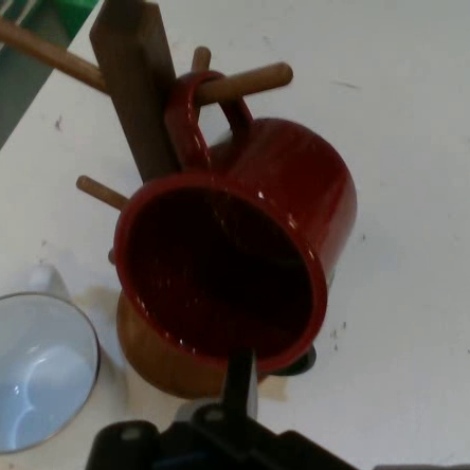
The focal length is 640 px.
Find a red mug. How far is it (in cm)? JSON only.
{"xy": [230, 243], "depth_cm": 35.9}
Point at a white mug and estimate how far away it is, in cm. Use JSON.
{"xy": [30, 383], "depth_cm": 50.8}
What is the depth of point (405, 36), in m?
0.680
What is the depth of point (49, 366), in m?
0.514
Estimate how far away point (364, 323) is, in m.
0.523
